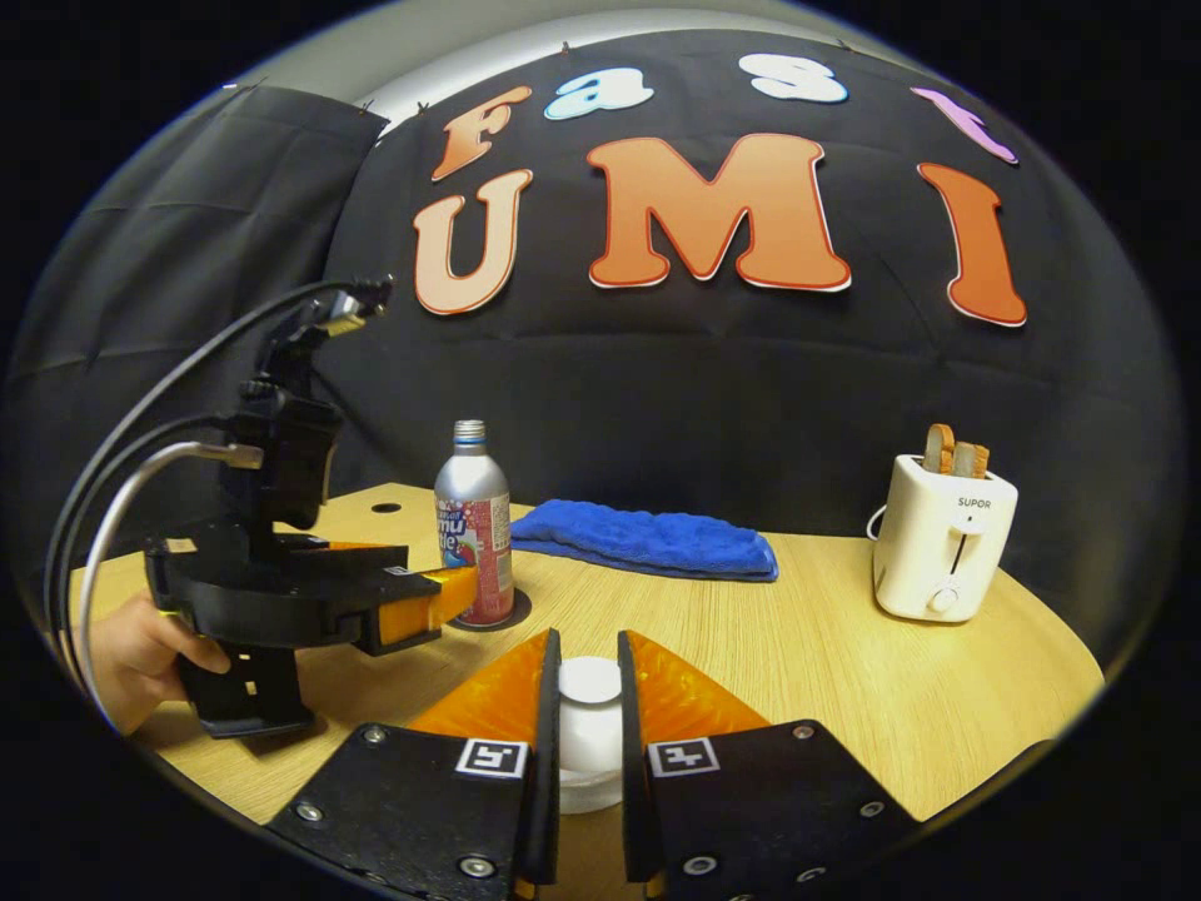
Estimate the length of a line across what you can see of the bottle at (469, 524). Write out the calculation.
Physical span: about 5.9 cm
Edge pixels: (439, 530), (510, 517)
Span in the image = sqrt((510 - 439)^2 + (530 - 517)^2) = 72 px
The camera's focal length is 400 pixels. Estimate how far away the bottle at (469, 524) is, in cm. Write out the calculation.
Depth = focal length * physical span / span in the image = 400 * 5.9 / 72 = 32.8 cm
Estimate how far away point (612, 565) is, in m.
0.465
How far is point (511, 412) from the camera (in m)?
0.648
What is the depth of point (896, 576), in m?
0.281
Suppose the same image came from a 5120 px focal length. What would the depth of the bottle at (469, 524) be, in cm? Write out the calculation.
Depth = focal length * physical span / span in the image = 5120 * 5.9 / 72 = 419.6 cm
